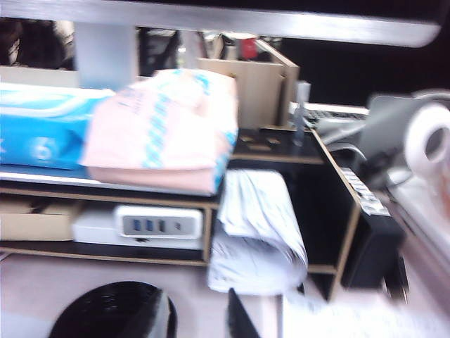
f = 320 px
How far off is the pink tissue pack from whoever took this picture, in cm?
Roughly 26.5cm from the viewpoint.

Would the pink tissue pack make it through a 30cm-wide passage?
Yes

